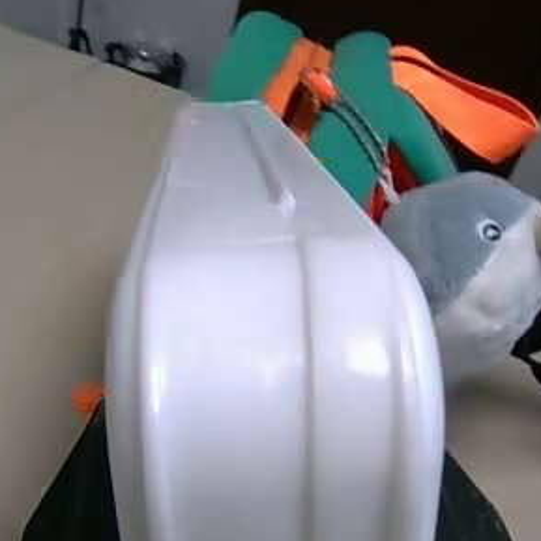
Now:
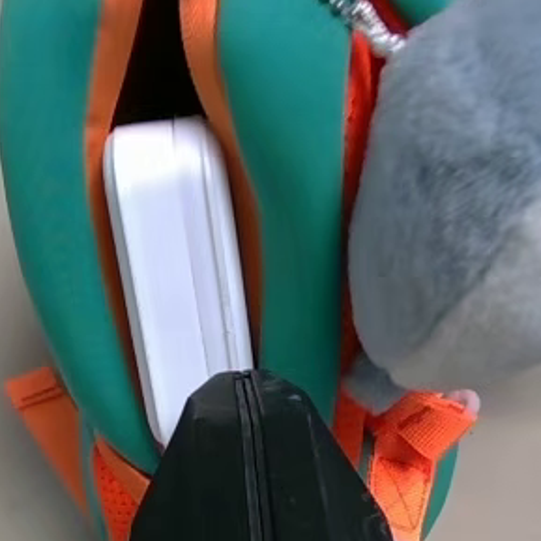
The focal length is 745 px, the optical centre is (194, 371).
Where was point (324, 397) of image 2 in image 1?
hidden
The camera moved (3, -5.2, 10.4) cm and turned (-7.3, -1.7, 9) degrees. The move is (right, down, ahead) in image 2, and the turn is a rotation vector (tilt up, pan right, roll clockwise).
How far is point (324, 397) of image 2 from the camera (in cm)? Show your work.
Same point in image 1: hidden, so can't triangulate
Estimated depth ≈ 19.2 cm
